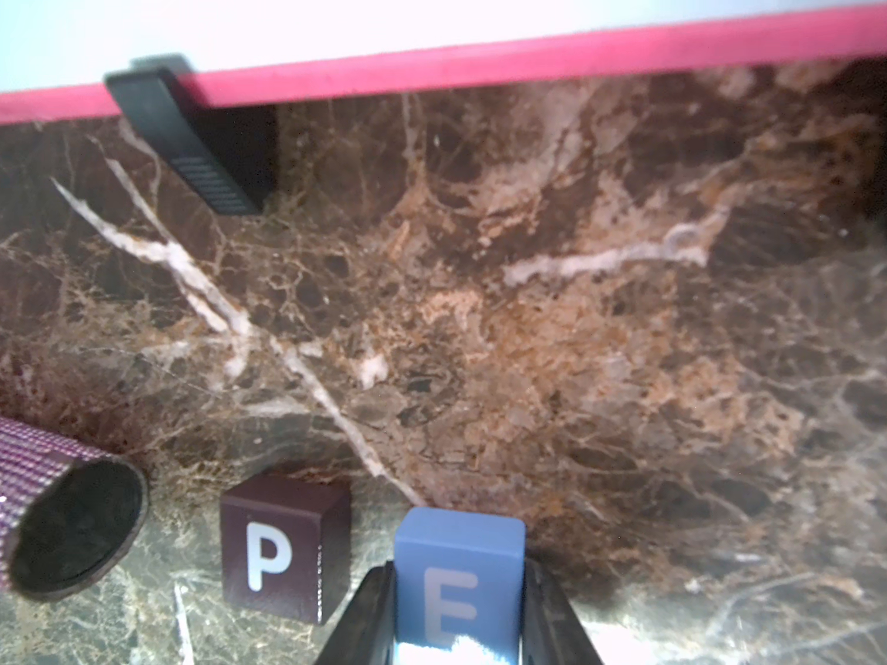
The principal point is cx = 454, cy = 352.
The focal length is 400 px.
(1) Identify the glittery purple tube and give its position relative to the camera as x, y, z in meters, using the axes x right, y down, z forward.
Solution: (-0.108, 0.035, 0.098)
